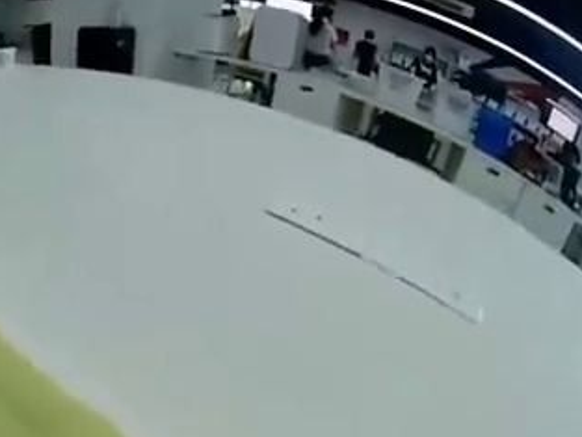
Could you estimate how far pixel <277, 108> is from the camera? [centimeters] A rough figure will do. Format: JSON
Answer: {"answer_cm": 239}
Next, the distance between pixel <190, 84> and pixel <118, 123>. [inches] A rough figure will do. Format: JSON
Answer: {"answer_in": 101}
